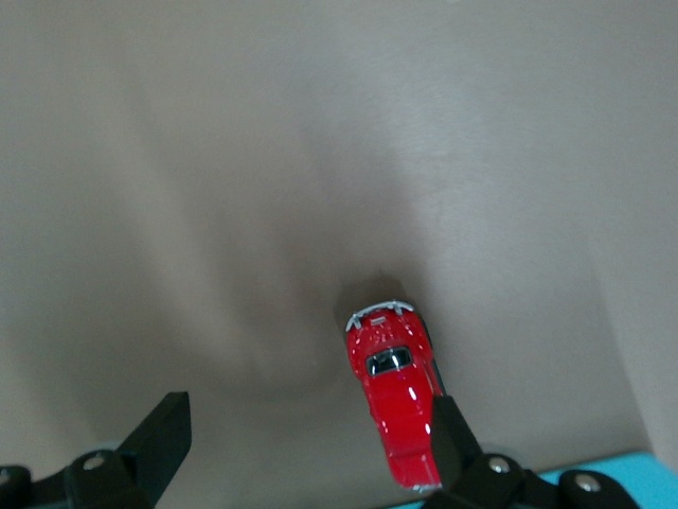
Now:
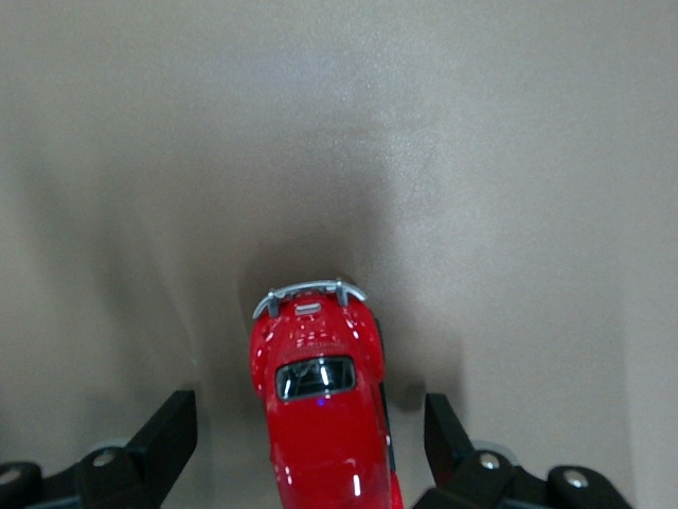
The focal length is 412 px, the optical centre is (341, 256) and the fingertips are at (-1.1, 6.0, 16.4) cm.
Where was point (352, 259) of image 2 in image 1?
[404, 281]
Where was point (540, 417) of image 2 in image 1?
[555, 370]
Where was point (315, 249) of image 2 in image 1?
[379, 279]
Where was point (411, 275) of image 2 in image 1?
[445, 285]
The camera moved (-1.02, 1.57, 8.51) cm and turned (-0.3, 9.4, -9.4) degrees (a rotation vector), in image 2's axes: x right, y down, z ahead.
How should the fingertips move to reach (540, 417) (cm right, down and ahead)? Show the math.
In image 1: (555, 370)
Lens distortion: small
Without the rotation = (555, 370) rotated by (0.3, -9.4, 9.4) degrees = (456, 387)
Parallax in x = 456 - 540 = -84 px
Pixels from centre = 456 - 341 = 115 px
Depth = (focal length · move right - pixels from centre · move ahead) / parallax = (412 · (-1.02) - 115 · 8.51) / (-84) = (-420.24 - 978.65) / (-84) = -1398.89 / (-84) = 16.7 cm
Right of the camera ≈ 8.2 cm
Down from the camera ≈ 6.6 cm
From the fingertips = (right, down, depth) - fingertips = (8.2, 6.6, 16.7) - (-1.1, 6.0, 16.4) = (9.3, 0.6, 0.3) cm
Between the fingers? no
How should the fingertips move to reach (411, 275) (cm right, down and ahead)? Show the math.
In image 1: (445, 285)
Lens distortion: small
Without the rotation = (445, 285) rotated by (0.3, -9.4, 9.4) degrees = (370, 293)
Parallax in x = 370 - 411 = -41 px
Pixels from centre = 370 - 341 = 29 px
Depth = (focal length · move right - pixels from centre · move ahead) / parallax = (412 · (-1.02) - 29 · 8.51) / (-41) = (-420.24 - 246.79) / (-41) = -667.03 / (-41) = 16.3 cm
Right of the camera = (x - centre x) · depth / focal length = (411 - 341) · 16.3 / 412 = 2.8 cm
Down from the camera = (y - centre y) · depth / focal length = (275 - 256) · 16.3 / 412 = 0.8 cm
From the fingertips = (right, down, depth) - fingertips = (2.8, 0.8, 16.3) - (-1.1, 6.0, 16.4) = (3.9, -5.2, -0.1) cm
Between the fingers? no
